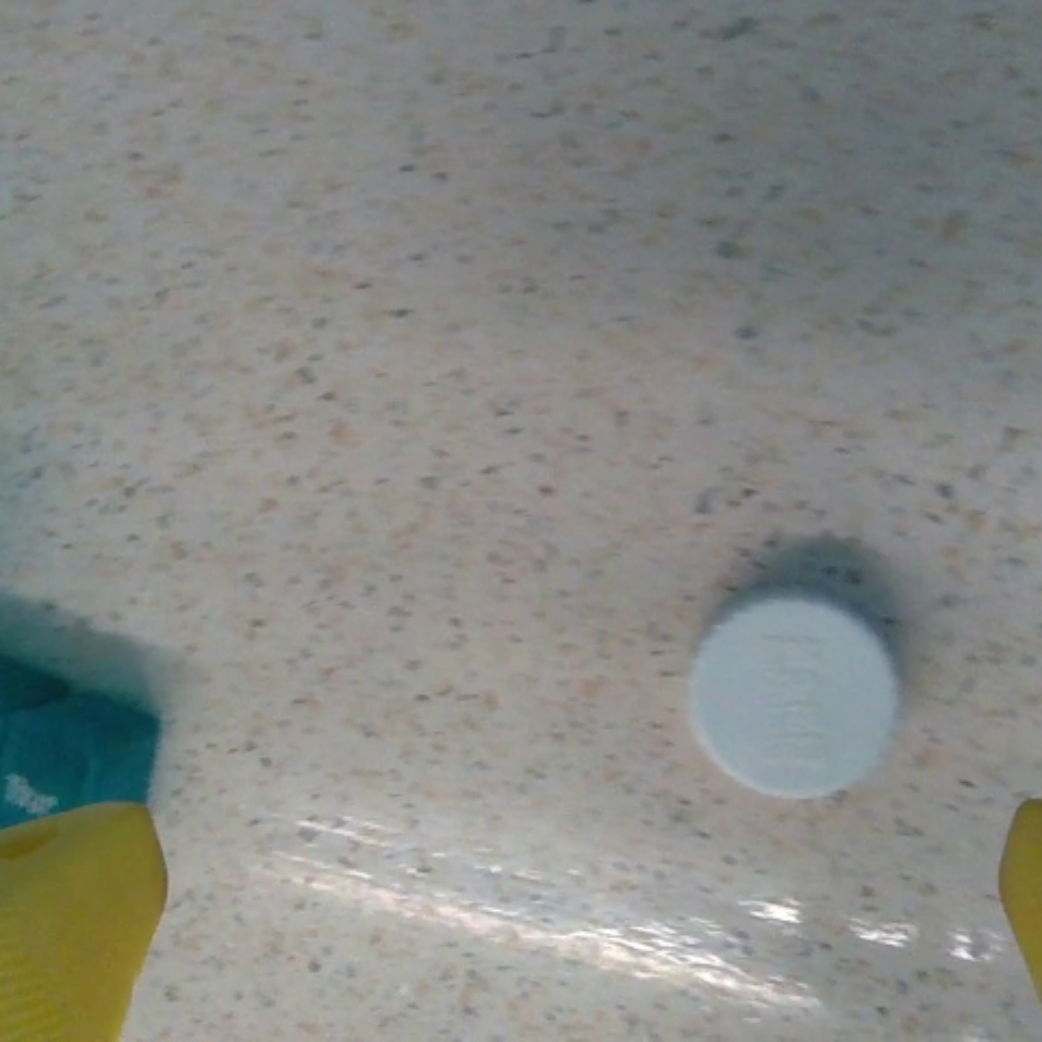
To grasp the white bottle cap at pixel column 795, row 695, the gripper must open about 4.0 cm.
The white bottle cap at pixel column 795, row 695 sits 16.7 cm from the camera.
